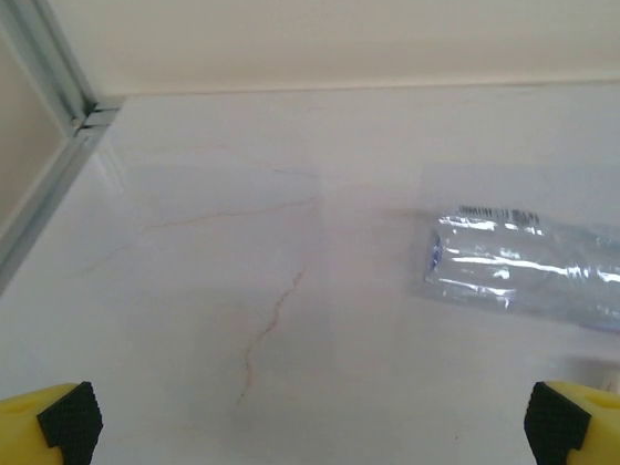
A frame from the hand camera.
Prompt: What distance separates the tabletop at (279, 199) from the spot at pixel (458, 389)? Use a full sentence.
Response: The estimated distance from the spot at pixel (458, 389) to the tabletop at (279, 199) is 18.1 centimetres.

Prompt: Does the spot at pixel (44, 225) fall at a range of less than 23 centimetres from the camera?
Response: No

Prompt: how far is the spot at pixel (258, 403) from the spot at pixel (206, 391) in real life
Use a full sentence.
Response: Between the spot at pixel (206, 391) and the spot at pixel (258, 403), the distance is 3.0 centimetres.

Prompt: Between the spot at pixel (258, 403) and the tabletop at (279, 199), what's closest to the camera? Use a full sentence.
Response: Of the spot at pixel (258, 403) and the tabletop at (279, 199), nearest the camera position is the spot at pixel (258, 403).

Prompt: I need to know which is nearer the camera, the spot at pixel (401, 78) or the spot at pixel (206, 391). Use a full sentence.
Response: Comparing the spot at pixel (401, 78) and the spot at pixel (206, 391), the smaller distance from the camera belongs to the spot at pixel (206, 391).

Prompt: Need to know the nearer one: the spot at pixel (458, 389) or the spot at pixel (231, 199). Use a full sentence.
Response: Of the spot at pixel (458, 389) and the spot at pixel (231, 199), the one in front from the camera's view is the spot at pixel (458, 389).

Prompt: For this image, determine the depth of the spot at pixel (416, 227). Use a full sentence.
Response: The camera depth at the spot at pixel (416, 227) is 30.4 centimetres.

